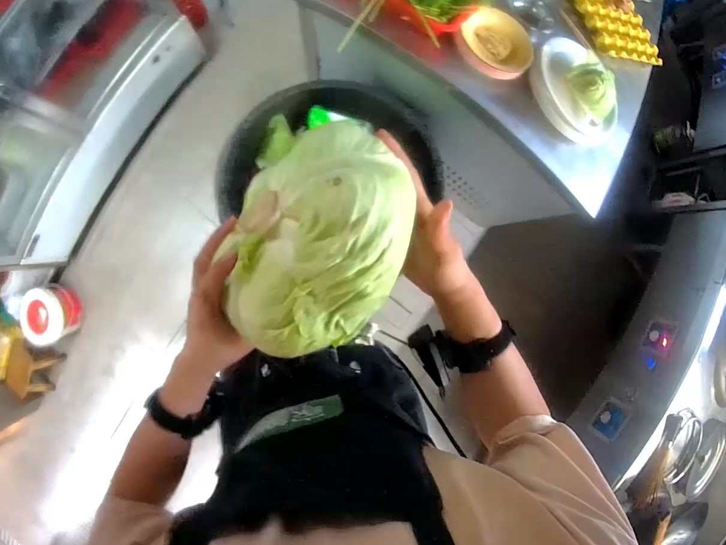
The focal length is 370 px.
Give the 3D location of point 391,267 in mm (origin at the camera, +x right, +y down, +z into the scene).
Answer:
(19, -3, 241)

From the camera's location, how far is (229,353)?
332 millimetres

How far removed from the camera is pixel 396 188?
0.804ft

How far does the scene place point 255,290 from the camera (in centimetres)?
25.6

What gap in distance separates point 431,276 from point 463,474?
172 millimetres

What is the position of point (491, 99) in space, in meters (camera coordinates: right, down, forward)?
(0.266, -0.343, 0.646)

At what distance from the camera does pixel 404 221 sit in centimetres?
25.1

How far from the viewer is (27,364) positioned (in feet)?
3.620

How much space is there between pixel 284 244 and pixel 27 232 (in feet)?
4.277

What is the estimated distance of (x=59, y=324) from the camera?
41.37 inches

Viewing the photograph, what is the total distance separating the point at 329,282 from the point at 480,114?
0.609 m

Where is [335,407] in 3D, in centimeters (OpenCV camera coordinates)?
(-2.8, 14.9, 38.8)

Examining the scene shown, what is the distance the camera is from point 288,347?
25.4 centimetres

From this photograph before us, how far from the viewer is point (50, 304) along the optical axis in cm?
107.3

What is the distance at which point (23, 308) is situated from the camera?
1.045 metres
